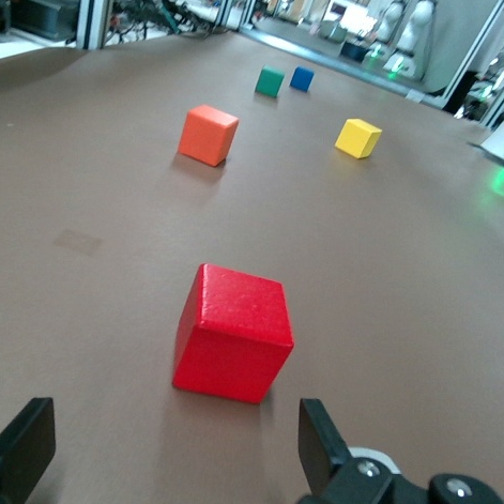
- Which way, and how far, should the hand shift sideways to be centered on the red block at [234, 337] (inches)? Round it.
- Right: 1 inch.
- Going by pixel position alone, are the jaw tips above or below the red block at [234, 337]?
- The jaw tips appear below the red block at [234, 337] in the frame.
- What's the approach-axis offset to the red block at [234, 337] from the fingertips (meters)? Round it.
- About 0.03 meters.
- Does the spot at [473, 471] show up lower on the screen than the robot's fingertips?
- Yes.
